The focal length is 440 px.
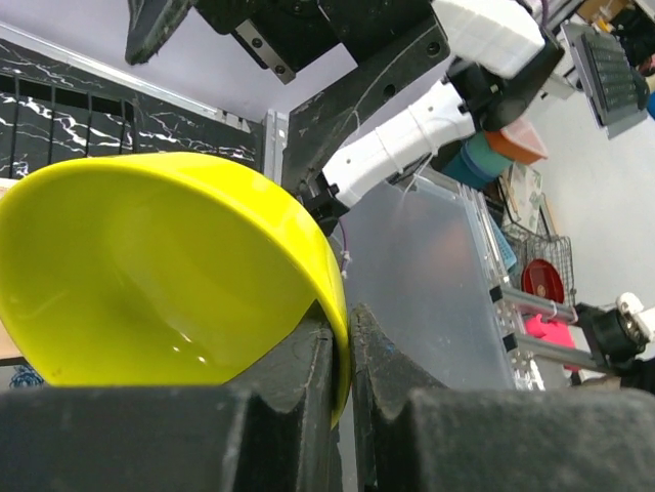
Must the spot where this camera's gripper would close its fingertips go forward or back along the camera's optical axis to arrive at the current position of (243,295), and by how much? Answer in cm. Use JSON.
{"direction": "forward", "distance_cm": 2.9}

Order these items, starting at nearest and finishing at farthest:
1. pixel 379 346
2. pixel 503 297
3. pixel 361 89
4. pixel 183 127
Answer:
pixel 379 346 < pixel 361 89 < pixel 183 127 < pixel 503 297

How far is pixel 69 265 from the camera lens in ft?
0.51

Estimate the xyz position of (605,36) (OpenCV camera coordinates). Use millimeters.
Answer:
(481, -363, 739)

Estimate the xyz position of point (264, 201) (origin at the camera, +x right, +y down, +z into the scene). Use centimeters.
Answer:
(-1.7, -1.2, 11.9)

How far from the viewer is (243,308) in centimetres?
18.1

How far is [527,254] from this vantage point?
7.398 feet

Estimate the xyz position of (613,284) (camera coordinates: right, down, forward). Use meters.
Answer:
(1.427, 0.191, 2.122)

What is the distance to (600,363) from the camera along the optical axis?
927 mm

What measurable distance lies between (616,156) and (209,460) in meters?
2.83

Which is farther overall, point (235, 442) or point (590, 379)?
point (590, 379)

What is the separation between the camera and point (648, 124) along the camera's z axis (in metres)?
2.23

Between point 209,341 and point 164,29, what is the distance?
0.398ft

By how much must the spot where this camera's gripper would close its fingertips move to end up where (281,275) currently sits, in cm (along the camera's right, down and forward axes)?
(-2.2, -0.8, 1.8)

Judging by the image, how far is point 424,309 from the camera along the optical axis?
0.78 m

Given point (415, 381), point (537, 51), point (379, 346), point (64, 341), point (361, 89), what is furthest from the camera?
point (537, 51)

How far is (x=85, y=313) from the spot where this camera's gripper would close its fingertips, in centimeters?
9.3

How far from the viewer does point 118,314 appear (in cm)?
17.2

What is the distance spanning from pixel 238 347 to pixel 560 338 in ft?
3.15

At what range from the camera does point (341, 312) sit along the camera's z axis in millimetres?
118

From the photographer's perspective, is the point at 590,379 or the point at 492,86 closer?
the point at 492,86

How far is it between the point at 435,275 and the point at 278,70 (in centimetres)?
64.8

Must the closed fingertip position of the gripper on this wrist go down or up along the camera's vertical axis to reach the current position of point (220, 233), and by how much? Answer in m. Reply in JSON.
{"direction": "up", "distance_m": 0.024}

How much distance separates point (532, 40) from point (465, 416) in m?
0.50

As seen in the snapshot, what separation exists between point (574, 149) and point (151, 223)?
114.63 inches

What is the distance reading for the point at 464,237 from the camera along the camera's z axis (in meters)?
0.97

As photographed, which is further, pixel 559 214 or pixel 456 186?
pixel 559 214
